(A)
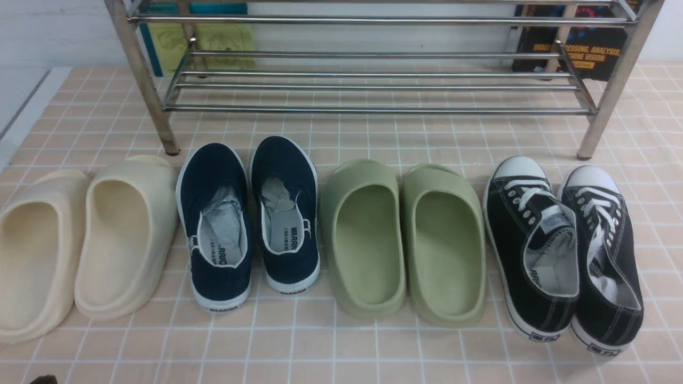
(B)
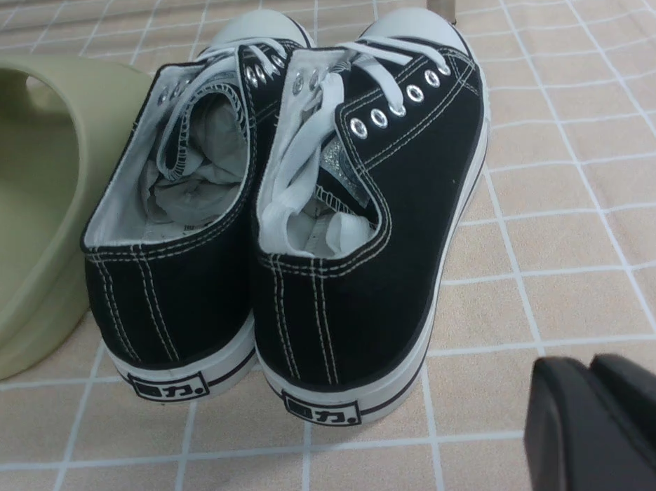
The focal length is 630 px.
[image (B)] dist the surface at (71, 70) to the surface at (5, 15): 33.0 cm
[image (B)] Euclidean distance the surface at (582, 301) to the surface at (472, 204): 7.9 cm
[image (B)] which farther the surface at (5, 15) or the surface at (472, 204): the surface at (5, 15)
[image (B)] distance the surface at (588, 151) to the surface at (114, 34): 39.6 cm
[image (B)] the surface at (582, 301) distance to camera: 28.0 cm
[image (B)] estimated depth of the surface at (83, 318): 30.9 cm
